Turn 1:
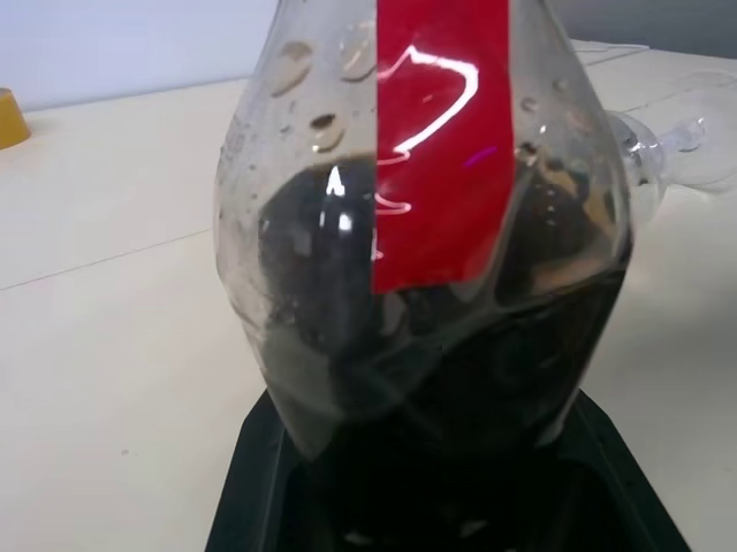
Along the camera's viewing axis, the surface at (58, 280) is 24.4 cm out.
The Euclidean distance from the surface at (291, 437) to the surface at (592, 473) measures 4.2 cm.
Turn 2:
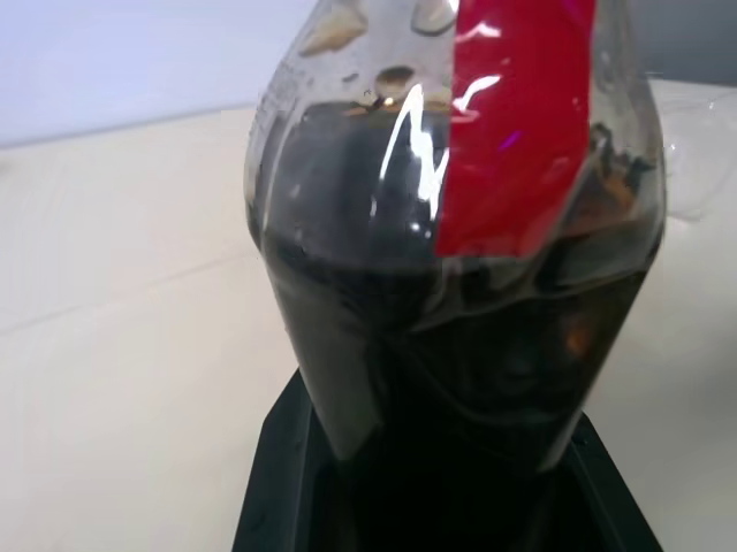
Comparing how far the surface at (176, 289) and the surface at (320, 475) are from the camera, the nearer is the surface at (320, 475).
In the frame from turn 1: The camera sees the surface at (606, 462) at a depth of 6.4 cm.
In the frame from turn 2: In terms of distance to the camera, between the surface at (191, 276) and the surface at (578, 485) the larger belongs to the surface at (191, 276).
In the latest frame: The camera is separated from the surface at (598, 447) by 7.1 cm.
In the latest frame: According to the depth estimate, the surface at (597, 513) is 5.9 cm from the camera.
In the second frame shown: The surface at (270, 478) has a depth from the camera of 6.3 cm.
